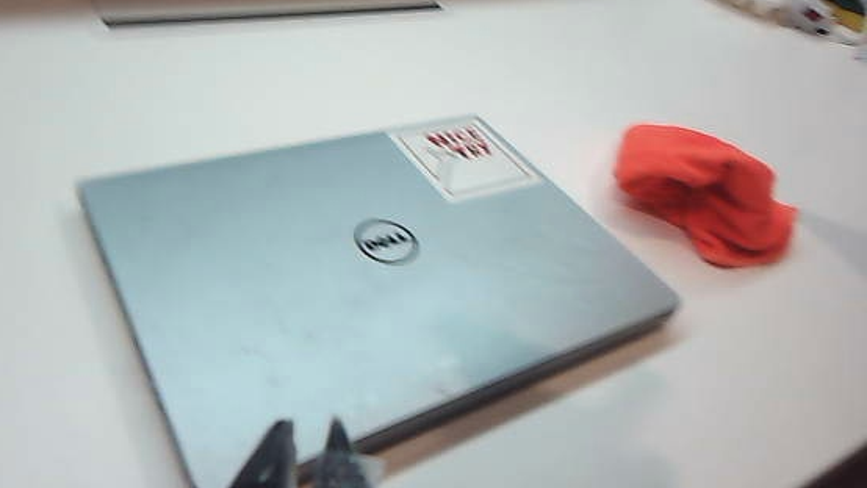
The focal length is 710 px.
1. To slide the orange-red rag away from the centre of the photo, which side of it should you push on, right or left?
left
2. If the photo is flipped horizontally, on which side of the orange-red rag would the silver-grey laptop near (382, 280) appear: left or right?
right
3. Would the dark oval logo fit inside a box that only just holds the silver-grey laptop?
yes
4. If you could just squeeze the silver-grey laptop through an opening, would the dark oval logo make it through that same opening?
yes
